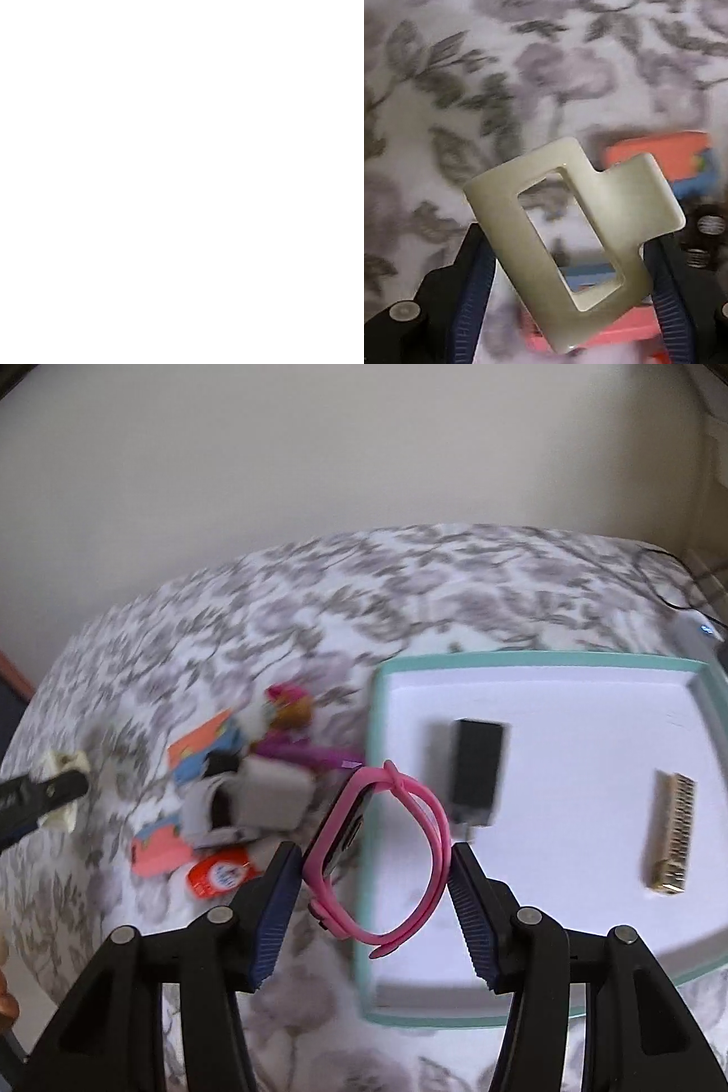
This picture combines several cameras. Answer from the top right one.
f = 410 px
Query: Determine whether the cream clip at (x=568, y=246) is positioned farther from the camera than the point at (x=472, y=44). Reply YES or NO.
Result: NO
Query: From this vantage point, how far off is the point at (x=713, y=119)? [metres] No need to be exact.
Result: 0.26 m, roughly.
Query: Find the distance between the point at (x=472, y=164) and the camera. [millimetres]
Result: Somewhere near 232 mm.
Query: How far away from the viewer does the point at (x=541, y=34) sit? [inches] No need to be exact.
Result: Roughly 11 in.
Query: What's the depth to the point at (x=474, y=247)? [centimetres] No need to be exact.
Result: The depth is 10 cm.
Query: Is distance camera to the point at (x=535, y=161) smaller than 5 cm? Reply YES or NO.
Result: NO
